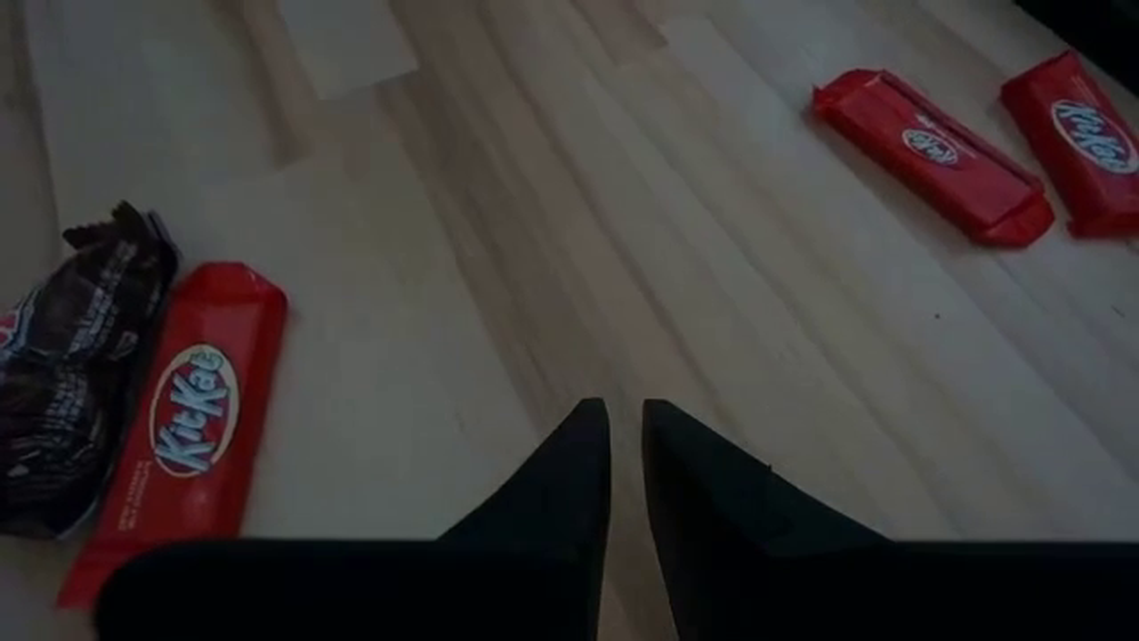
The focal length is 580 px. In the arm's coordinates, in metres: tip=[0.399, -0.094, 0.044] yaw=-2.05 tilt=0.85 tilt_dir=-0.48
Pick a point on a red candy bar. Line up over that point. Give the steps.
Red candy bar: at (986, 194)
Going straight down, the gripper lands at: (614, 486)
Offset right in the picture ~ 0.128 m
Offset up in the picture ~ 0.096 m
Picture right, in the arm's axes = (cos(yaw), sin(yaw)) = (cos(-2.05), sin(-2.05)) = (-0.461, -0.887)
Picture up, in the arm's axes = (-sin(yaw), cos(yaw)) = (0.887, -0.461)
Move = offset right * picture right + offset up * picture up = 0.128 * (-0.461, -0.887) + 0.096 * (0.887, -0.461) = (0.026, -0.158) m
Target = tip + move = (0.399, -0.094) + (0.026, -0.158) = (0.425, -0.252) m
Length of the move = sqrt(0.026**2 + (-0.158)**2) = 0.160 m
Already lined up (within 0.02 m)? 0.160 >= 0.02, so no
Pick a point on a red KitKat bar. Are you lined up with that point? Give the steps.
Red KitKat bar: at (1081, 139)
Going straight down, the gripper lands at: (614, 486)
Offset right in the picture ~ 0.170 m
Offset up in the picture ~ 0.121 m
Picture right, in the arm's axes = (cos(yaw), sin(yaw)) = (cos(-2.05), sin(-2.05)) = (-0.461, -0.887)
Picture up, in the arm's axes = (-sin(yaw), cos(yaw)) = (0.887, -0.461)
Move = offset right * picture right + offset up * picture up = 0.170 * (-0.461, -0.887) + 0.121 * (0.887, -0.461) = (0.029, -0.207) m
Target = tip + move = (0.399, -0.094) + (0.029, -0.207) = (0.428, -0.301) m
Length of the move = sqrt(0.029**2 + (-0.207)**2) = 0.209 m
Lined up (within 0.02 m)? 0.209 >= 0.02, so no
